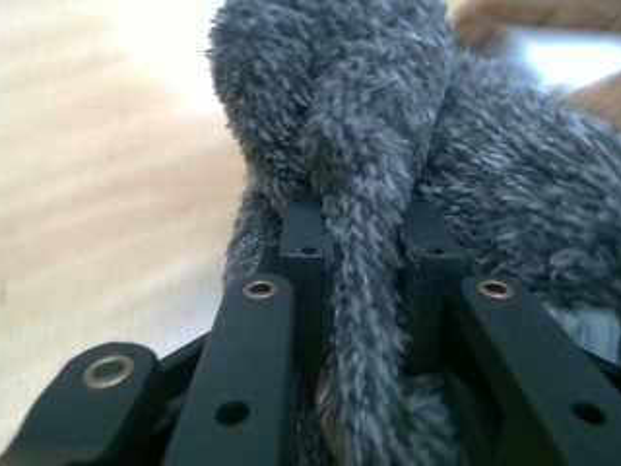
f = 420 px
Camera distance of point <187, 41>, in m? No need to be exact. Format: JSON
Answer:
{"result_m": 0.25}
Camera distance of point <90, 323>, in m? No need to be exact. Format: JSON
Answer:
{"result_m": 0.17}
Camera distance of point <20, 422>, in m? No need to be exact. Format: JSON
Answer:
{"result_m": 0.15}
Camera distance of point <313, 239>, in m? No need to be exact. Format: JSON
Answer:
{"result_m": 0.09}
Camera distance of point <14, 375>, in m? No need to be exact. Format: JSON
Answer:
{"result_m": 0.16}
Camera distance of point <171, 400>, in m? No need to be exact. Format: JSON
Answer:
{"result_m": 0.07}
